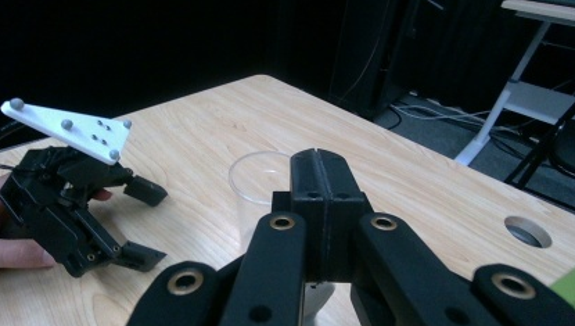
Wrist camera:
The depth of the cup at pixel 259,183 is 297 mm.
The estimated depth of the spot at pixel 484,50 from the camera is 1843 mm.
In camera coordinates, the spot at pixel 563,85 has a depth of 1610 mm.
The spot at pixel 251,56 sits 1653 mm from the camera.
Of the spot at pixel 482,193 and the spot at pixel 114,199, nearest the camera position is the spot at pixel 114,199.
The spot at pixel 133,201 sits 346 mm from the camera.
The range from the camera to the spot at pixel 140,139 is 445 mm.
Measured point to point, the cup at pixel 259,183 and the spot at pixel 140,139 are 248 mm apart.
